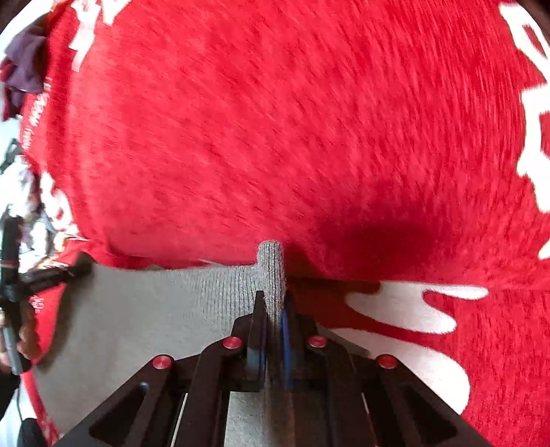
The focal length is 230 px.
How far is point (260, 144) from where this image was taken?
0.416ft

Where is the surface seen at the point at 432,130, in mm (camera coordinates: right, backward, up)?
(78, -87, 47)

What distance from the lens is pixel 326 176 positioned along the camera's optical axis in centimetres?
12.3

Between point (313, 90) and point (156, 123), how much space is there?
0.386 feet

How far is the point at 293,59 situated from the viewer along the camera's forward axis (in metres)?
0.097

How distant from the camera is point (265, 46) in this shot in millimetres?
98

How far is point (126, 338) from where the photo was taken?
14.5 cm

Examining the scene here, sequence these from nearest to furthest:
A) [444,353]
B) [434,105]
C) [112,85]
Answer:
[434,105] → [444,353] → [112,85]

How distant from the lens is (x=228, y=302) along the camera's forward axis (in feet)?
0.457

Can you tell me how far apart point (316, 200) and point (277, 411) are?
0.391 ft

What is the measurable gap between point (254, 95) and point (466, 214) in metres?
0.140

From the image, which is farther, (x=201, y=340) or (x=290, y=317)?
(x=201, y=340)

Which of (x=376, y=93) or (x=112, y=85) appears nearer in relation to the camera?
(x=376, y=93)

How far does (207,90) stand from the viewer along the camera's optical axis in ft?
0.397

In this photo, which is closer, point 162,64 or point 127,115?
point 162,64

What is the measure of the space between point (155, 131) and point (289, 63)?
11.2 cm

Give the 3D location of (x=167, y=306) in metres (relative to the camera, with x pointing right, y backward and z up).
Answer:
(-0.082, -0.153, -0.063)

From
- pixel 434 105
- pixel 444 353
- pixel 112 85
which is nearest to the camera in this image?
pixel 434 105

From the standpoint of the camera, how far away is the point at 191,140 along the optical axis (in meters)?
0.142

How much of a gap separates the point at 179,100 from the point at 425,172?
0.517 ft

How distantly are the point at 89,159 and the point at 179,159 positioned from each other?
17.9 cm

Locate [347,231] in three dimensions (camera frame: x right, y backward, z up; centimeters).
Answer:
(4.6, -14.1, -0.4)

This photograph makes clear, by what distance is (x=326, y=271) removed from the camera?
6.86 inches
